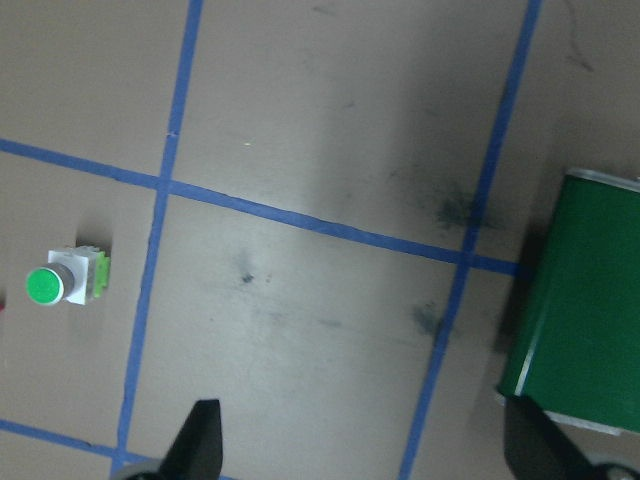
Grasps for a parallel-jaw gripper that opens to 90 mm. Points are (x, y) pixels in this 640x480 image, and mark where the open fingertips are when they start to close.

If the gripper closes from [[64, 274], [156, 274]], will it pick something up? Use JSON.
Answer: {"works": false, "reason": "finger_hits_object"}

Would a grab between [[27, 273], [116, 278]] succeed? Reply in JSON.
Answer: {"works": true}

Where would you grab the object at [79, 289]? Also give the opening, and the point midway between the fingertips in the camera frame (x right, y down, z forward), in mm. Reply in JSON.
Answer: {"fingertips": [[27, 272], [115, 282]], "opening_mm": 67, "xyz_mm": [-190, 30, 345]}

